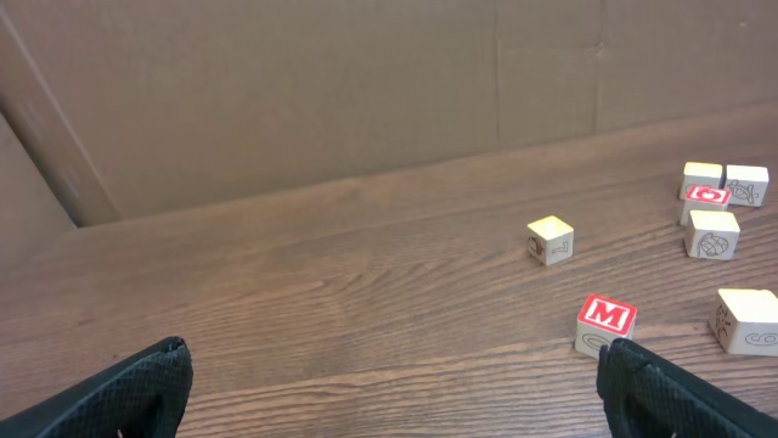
**Question:** How far forward until the jaws are level with the block at x=609, y=315? I need it in centimeters.
**Answer:** 13.9 cm

**Question:** The block at x=609, y=315, relative to the gripper: left side or right side?
**Answer:** right

